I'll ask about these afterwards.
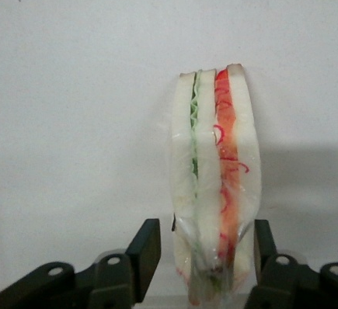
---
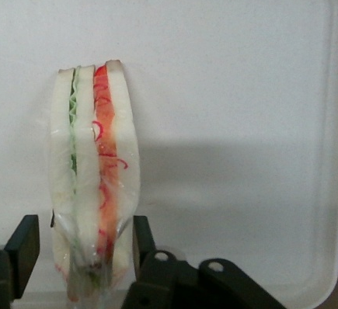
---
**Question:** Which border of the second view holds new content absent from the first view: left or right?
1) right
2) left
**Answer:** 1)

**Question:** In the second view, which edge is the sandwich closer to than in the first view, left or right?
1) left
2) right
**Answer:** 1)

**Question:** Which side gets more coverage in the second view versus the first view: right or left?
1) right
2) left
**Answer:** 1)

